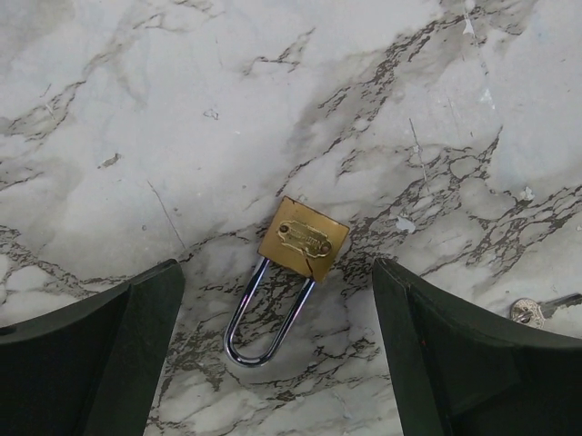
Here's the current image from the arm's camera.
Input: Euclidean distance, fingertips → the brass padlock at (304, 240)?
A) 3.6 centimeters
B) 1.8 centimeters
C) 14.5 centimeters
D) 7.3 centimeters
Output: B) 1.8 centimeters
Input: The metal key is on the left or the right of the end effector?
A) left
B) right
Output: B) right
